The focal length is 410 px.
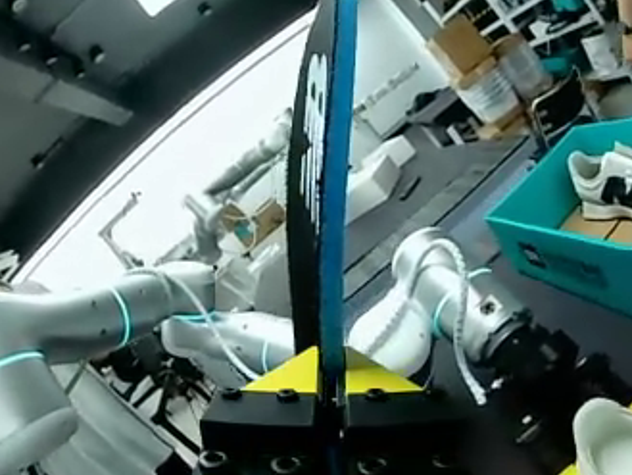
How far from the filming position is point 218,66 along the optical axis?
4377 millimetres

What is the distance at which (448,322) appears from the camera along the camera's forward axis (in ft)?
1.471

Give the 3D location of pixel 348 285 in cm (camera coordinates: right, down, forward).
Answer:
(11.1, 16.5, 137.4)

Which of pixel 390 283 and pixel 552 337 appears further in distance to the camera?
pixel 390 283

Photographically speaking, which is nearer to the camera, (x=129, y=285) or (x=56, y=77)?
(x=129, y=285)

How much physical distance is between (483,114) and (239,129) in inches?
110.87

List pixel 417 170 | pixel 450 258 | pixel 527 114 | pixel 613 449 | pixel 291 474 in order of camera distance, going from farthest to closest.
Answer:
1. pixel 527 114
2. pixel 417 170
3. pixel 450 258
4. pixel 613 449
5. pixel 291 474

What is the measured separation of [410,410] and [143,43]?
4.780 meters

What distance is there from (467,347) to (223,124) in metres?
4.466

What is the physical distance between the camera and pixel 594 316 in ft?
1.583

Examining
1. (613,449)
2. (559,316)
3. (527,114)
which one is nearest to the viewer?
(613,449)

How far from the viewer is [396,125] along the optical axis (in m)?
4.328

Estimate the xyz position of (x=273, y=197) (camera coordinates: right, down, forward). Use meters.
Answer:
(-0.470, -0.444, 4.456)

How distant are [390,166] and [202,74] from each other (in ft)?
10.487

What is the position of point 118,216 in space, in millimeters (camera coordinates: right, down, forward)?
(-1065, -95, 1989)

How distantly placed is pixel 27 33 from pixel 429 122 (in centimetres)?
351.9

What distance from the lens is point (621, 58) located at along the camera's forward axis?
2.297 metres

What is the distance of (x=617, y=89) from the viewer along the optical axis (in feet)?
8.530

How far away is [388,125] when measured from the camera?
431.7 cm

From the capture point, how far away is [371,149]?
4.060 meters

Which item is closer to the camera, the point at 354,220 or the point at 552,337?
the point at 552,337

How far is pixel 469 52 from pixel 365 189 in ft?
4.388

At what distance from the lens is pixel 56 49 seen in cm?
274.2
